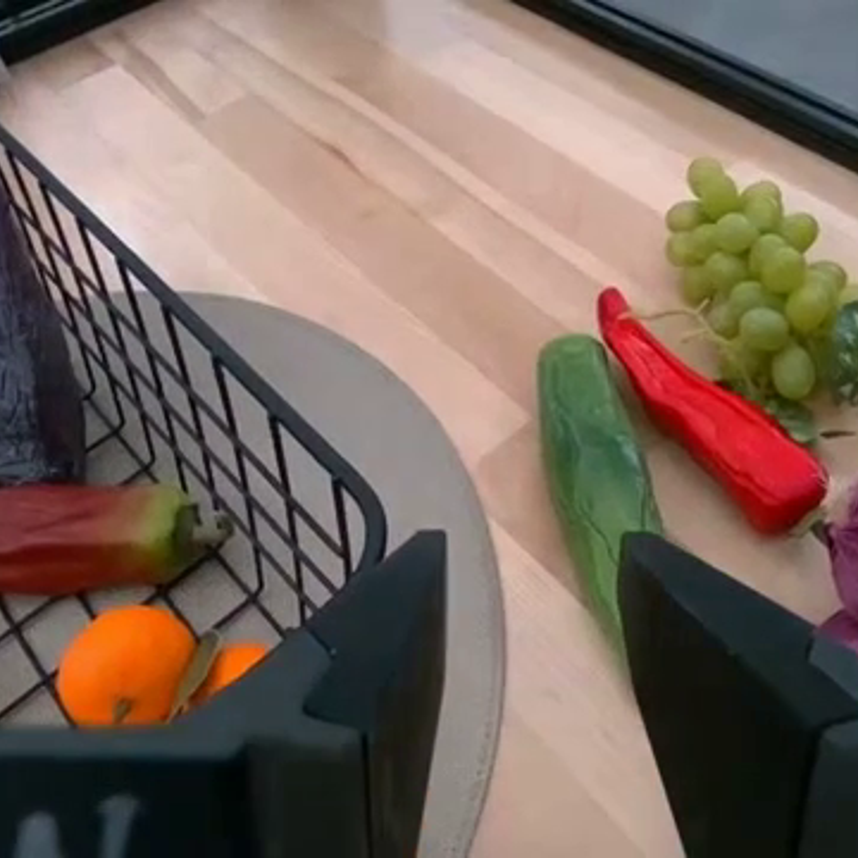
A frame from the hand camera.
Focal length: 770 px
gripper approach distance the red pepper seen at (773, 477)	17.0 centimeters
hand lateral shift for the dark purple eggplant seen at (27, 392)	18.3 centimeters left
axial distance tip to the dark purple eggplant seen at (27, 392)	18.5 centimeters
fingertips → the cucumber seen at (594, 454)	18.9 centimeters
lateral move to align with the red pepper seen at (773, 477)	10.2 centimeters right
